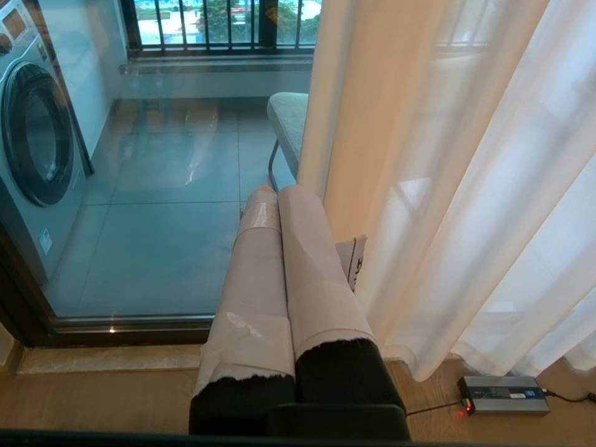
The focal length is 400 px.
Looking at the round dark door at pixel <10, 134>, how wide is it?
Maybe 13.9 cm.
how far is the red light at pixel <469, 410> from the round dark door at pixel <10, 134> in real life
It's about 139.6 cm.
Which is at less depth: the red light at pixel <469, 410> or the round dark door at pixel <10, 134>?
The round dark door is closer.
